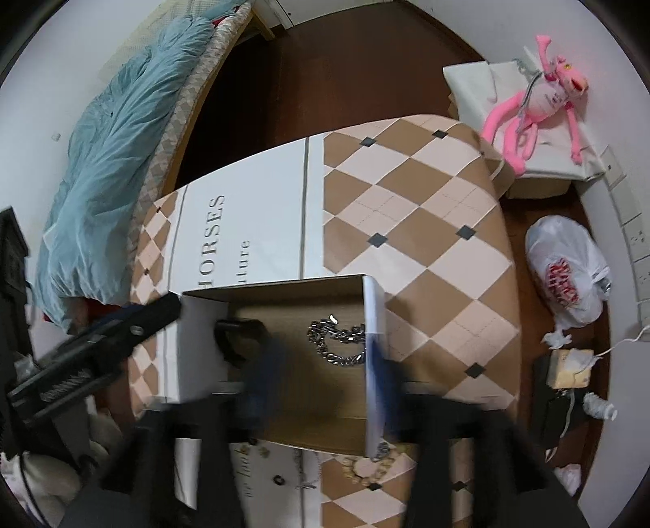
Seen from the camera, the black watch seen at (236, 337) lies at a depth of 25.8 cm.
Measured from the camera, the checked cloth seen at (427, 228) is 21.1 cm away.
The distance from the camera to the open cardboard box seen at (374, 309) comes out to 14.4 cm.
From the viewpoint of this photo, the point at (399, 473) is 17.0 cm away.
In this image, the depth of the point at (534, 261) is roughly 44.2 cm.
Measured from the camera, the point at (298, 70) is 102.8 cm away.
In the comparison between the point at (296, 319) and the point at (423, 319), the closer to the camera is the point at (423, 319).
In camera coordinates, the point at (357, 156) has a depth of 25.2 cm.
